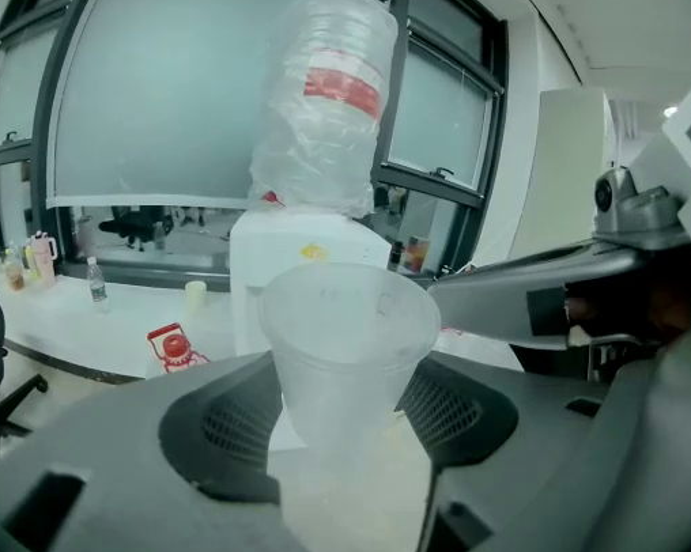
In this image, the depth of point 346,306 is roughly 10.3 centimeters.
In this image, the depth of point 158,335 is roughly 45.0 centimeters.
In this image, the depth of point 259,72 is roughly 57.8 centimeters.
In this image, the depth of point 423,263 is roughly 171.4 centimeters.
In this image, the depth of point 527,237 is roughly 98.3 centimeters.
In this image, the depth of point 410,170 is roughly 94.0 centimeters.
